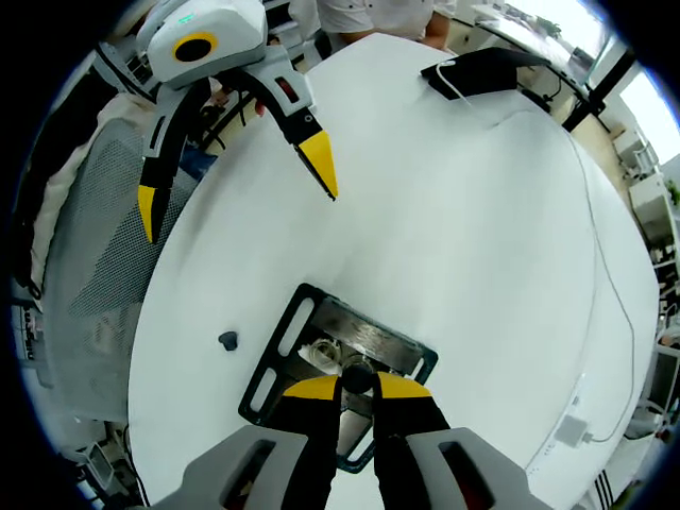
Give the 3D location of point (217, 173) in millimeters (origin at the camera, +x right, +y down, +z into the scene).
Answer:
(-160, -113, 215)

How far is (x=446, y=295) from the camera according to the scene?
7.49 inches

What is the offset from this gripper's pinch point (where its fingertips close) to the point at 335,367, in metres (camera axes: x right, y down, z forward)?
(-0.015, 0.001, 0.011)

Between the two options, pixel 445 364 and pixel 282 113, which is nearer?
pixel 282 113

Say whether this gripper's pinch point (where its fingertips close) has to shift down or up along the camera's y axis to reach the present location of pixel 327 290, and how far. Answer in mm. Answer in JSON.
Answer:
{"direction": "up", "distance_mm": 44}

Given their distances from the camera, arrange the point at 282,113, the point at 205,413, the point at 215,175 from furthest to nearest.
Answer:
the point at 215,175 → the point at 205,413 → the point at 282,113

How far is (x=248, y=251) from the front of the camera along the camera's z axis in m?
0.20

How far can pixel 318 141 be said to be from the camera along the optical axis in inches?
5.17

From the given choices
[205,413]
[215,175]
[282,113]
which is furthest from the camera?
[215,175]

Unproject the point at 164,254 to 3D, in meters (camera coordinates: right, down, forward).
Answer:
(-0.226, -0.018, 0.201)

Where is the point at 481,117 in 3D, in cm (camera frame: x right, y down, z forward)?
(18.5, -21.7, 22.8)

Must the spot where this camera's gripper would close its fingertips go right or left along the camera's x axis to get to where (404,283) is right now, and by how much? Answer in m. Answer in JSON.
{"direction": "right", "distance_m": 0.041}

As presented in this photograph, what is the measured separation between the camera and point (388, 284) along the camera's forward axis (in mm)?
192

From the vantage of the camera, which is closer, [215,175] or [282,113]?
[282,113]

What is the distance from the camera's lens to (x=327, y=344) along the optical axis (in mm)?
139

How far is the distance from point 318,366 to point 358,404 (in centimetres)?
3.9

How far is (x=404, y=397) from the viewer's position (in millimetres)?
81

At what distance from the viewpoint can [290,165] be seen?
21.4 cm

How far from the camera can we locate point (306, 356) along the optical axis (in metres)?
0.14

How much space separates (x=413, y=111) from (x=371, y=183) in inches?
5.19

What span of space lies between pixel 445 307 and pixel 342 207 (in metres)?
0.13

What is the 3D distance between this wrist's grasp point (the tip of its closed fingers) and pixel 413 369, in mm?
41

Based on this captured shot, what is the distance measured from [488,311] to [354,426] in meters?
0.16

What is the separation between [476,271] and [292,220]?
18.1 centimetres

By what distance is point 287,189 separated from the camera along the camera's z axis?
8.21 inches

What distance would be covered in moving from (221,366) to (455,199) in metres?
0.29
